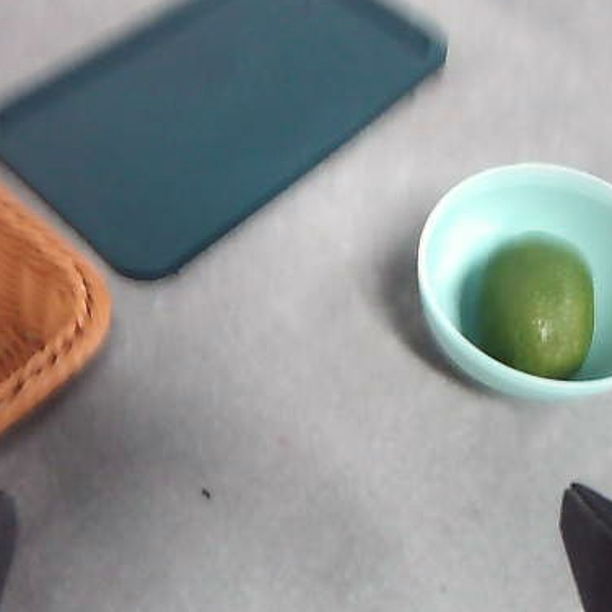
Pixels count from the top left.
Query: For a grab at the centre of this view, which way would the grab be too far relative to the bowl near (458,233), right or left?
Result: Left.
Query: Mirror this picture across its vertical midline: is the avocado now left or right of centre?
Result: Left.
